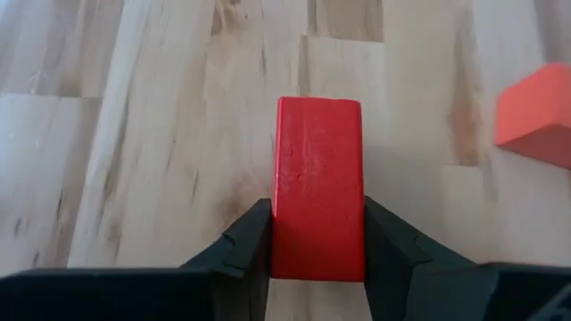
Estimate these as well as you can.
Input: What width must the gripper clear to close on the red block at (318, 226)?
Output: about 27 mm
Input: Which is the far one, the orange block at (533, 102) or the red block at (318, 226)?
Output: the orange block
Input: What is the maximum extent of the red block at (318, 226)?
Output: about 58 mm
